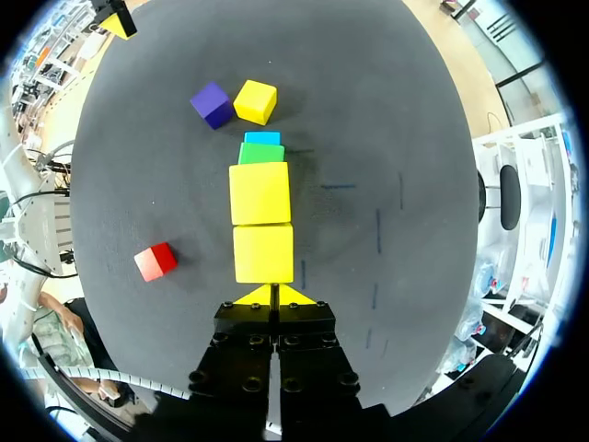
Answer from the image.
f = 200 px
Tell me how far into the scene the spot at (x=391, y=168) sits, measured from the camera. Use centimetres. 18.2 centimetres
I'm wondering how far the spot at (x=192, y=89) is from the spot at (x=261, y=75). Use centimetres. 8.2 centimetres
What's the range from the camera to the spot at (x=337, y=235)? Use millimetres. 185 millimetres
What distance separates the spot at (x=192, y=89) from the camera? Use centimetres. 17.5 centimetres
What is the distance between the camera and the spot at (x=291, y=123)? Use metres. 0.179 metres
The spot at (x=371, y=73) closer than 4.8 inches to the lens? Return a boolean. false
